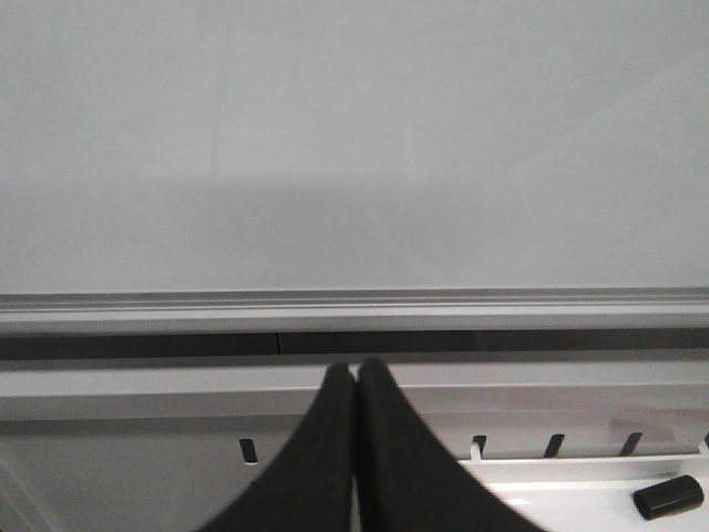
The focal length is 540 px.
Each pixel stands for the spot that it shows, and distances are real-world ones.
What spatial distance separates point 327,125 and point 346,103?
1.0cm

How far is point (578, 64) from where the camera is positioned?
189 millimetres

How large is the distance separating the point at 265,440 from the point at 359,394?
0.718ft

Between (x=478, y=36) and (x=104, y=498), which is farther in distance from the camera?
(x=104, y=498)

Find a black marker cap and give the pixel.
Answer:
(667, 497)

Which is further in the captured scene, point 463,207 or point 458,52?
point 463,207

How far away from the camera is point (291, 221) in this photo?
0.687 ft

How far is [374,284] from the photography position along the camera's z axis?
232 mm

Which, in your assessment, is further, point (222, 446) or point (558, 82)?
point (222, 446)

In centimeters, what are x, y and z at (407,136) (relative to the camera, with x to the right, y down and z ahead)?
(1.8, -4.3, 19.7)

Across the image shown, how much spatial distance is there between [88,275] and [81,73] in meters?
0.084

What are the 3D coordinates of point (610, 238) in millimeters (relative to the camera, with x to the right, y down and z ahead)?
(108, -7, 235)

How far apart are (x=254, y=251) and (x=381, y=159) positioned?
63 mm

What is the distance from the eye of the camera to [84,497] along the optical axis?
12.75 inches

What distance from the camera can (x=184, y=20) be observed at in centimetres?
16.3

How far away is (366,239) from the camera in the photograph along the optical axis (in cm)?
21.9

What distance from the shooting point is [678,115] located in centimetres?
20.4

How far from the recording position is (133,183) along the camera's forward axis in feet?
0.638
